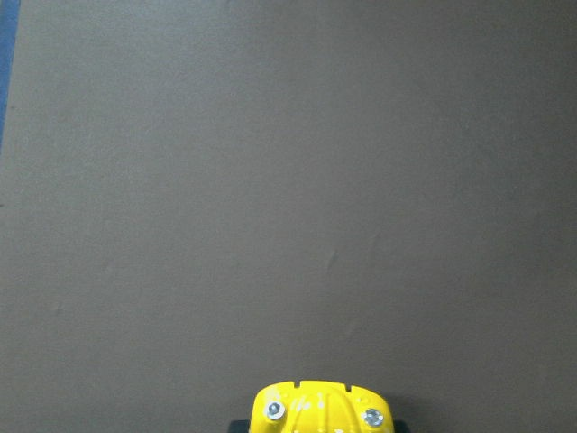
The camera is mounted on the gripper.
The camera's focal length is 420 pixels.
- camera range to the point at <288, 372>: 18 centimeters
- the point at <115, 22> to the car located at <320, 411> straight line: 20 centimeters
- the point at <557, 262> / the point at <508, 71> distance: 9 centimeters
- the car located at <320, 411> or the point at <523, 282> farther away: the point at <523, 282>
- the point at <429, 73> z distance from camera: 20 centimeters
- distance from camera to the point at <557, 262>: 18 centimeters
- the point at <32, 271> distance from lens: 19 centimeters
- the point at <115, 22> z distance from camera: 21 centimeters
